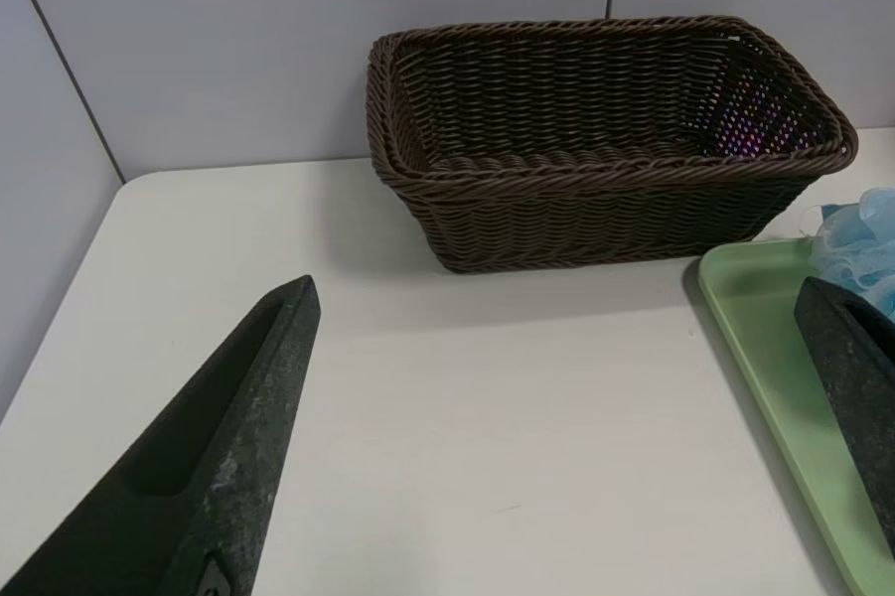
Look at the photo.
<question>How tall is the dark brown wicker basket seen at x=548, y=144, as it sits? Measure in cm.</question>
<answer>~10.2 cm</answer>
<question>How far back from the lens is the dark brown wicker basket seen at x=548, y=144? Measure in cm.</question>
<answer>~53.8 cm</answer>
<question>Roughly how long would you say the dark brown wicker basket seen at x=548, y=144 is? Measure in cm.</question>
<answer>~29.3 cm</answer>
